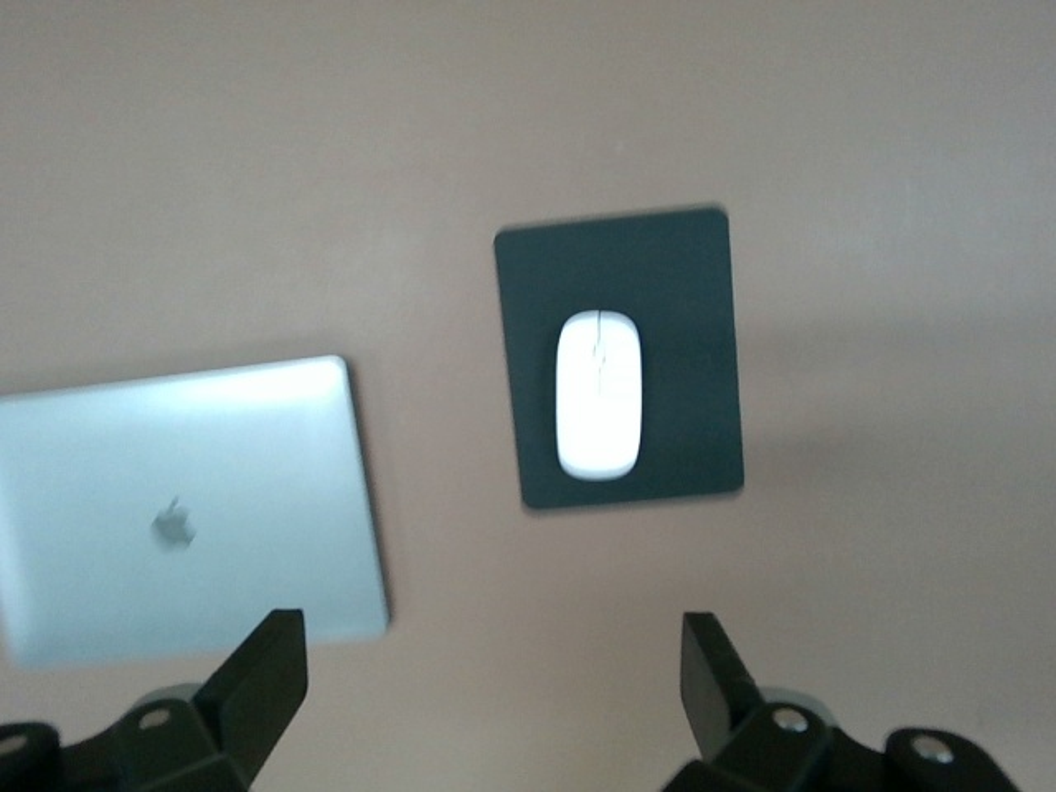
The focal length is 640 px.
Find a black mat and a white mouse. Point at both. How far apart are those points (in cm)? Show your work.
Black mat: pixel (677, 279), depth ≈ 44.8 cm
White mouse: pixel (598, 393), depth ≈ 43.8 cm
Offset in the image plane ≈ 9.8 cm
Depth offset = 44.8 - 43.8 = 1.0 cm
Distance = √(offset in the image plane² + depth offset²) = √(9.8² + 1.0²) = 9.9 cm
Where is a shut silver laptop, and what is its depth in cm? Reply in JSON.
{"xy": [182, 495], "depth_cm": 47.9}
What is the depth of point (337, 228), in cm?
45.2
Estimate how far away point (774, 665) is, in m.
0.49
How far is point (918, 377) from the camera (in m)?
0.45
